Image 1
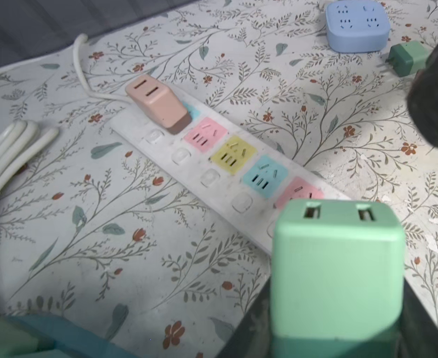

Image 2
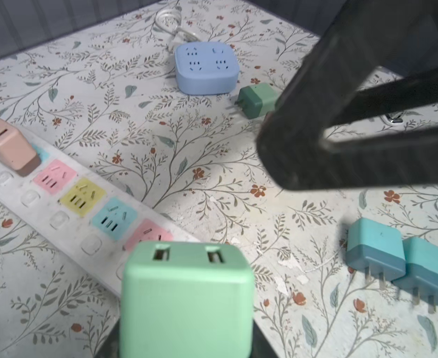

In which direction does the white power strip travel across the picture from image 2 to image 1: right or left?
right

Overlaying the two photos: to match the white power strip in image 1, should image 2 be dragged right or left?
right

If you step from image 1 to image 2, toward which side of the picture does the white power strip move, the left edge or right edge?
left edge

